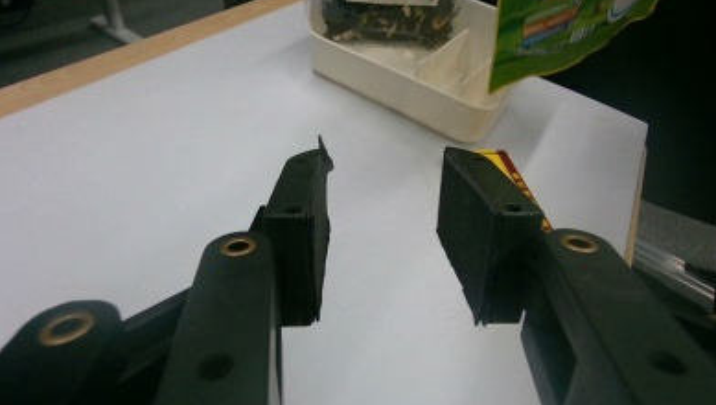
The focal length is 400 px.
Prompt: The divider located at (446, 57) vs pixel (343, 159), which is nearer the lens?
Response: Pixel (343, 159).

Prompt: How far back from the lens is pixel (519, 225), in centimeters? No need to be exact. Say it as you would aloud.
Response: Eight centimetres.

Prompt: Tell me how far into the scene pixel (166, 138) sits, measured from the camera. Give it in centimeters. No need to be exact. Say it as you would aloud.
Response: Thirty-five centimetres.

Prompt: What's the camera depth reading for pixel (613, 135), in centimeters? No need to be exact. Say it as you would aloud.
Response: Forty-seven centimetres.

